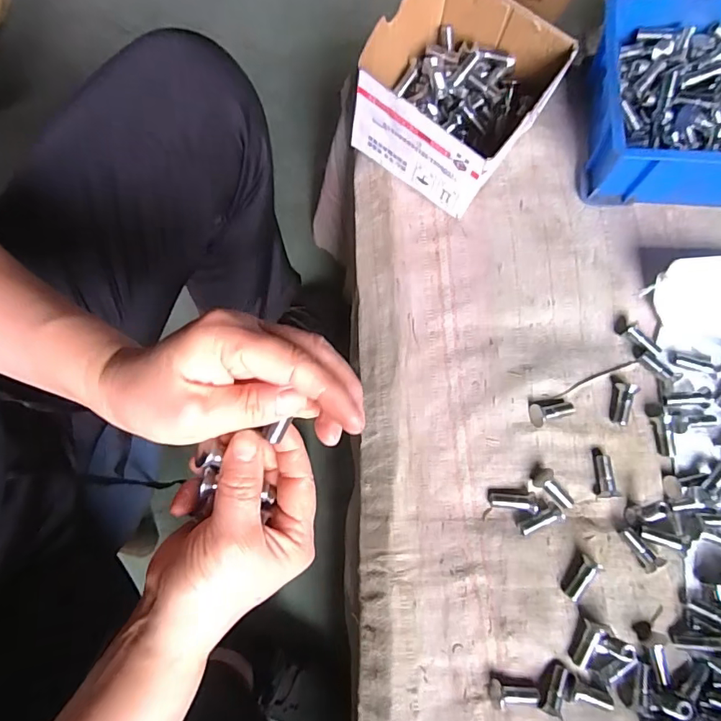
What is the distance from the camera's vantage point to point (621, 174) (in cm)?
44.5

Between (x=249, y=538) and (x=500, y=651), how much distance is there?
250 millimetres

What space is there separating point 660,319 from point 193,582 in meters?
0.446

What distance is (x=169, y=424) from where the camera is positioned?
0.218 metres

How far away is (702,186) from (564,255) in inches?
5.12

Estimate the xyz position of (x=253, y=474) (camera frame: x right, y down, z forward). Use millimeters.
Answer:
(-54, 58, 236)

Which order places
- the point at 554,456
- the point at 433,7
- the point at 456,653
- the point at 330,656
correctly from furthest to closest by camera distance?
the point at 330,656 > the point at 433,7 > the point at 554,456 > the point at 456,653

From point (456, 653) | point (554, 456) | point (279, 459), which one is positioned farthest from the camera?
point (554, 456)

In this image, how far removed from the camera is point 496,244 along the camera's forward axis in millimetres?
462

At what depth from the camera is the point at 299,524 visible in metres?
0.250

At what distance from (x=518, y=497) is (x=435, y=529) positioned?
7.5cm

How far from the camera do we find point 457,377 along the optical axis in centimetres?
42.3

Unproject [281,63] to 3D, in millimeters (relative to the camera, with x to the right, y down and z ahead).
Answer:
(-147, -535, 916)

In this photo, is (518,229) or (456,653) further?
(518,229)

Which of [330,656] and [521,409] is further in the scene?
[330,656]

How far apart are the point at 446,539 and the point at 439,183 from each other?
0.305 metres

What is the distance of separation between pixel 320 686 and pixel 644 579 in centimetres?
38.2

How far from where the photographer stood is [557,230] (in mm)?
470

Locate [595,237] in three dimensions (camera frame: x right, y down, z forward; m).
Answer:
(0.220, -0.113, 0.469)

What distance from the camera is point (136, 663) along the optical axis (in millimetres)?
214

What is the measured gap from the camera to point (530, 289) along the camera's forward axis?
0.454 metres

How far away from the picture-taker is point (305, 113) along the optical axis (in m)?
0.900

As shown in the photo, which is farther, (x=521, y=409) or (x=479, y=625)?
(x=521, y=409)
